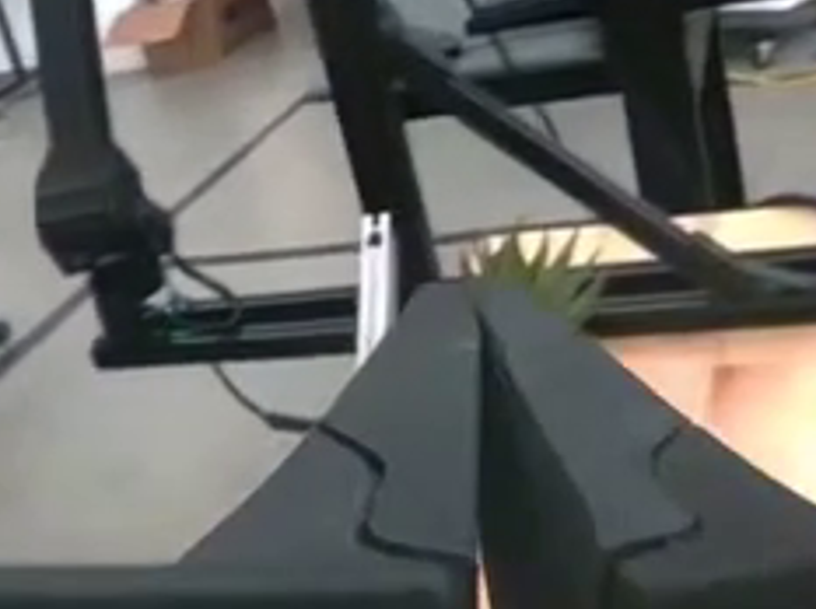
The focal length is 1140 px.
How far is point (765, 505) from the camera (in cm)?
6.4
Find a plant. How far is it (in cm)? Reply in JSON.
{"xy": [555, 267], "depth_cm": 64.7}
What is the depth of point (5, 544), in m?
2.283
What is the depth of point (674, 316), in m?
0.750
